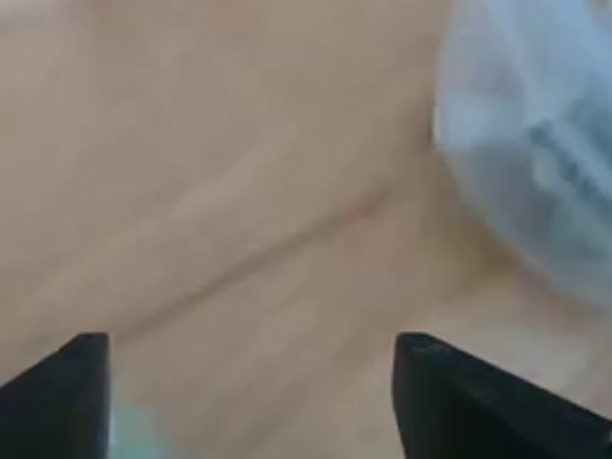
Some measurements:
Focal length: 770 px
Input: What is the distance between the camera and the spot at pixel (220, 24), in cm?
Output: roughly 16 cm
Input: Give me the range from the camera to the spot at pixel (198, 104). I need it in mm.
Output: roughly 149 mm
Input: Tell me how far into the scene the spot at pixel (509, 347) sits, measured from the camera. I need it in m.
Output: roughly 0.15 m
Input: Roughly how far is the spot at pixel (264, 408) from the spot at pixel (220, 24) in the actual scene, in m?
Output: roughly 0.08 m
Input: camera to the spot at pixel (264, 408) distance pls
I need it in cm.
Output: roughly 13 cm
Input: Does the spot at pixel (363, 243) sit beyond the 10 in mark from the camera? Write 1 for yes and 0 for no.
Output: 0
